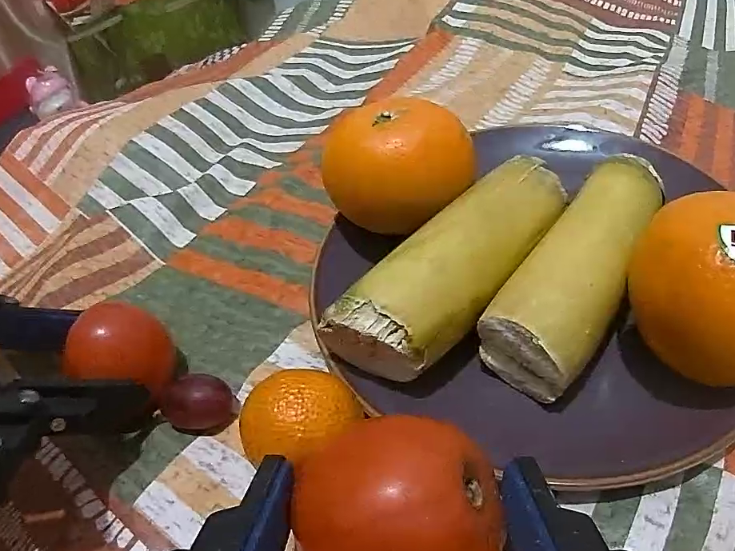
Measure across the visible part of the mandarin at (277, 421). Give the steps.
Physical size: about 3.5 cm
Endpoints: (241, 444), (342, 380)
Size in the image = sqrt((342 - 241)^2 + (444 - 380)^2) = 120 px
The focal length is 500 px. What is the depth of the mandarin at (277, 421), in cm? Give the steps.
Distance = focal length * physical size / size in the image = 500 * 3.5 / 120 = 14.6 cm
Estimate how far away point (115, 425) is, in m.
0.154
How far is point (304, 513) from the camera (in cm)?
10.3
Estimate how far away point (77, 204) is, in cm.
28.0
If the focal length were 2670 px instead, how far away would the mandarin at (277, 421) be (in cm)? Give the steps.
Distance = focal length * physical size / size in the image = 2670 * 3.5 / 120 = 77.9 cm
